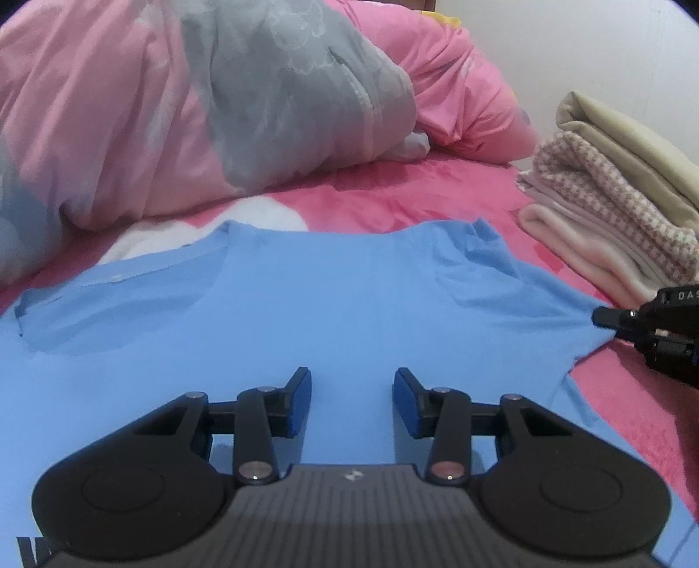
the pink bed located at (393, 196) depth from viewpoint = 0.346 m
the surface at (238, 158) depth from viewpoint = 0.275 m
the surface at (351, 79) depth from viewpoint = 0.267 m
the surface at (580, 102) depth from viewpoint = 0.230 m
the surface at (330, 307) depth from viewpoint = 0.200 m
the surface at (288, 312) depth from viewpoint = 0.193 m
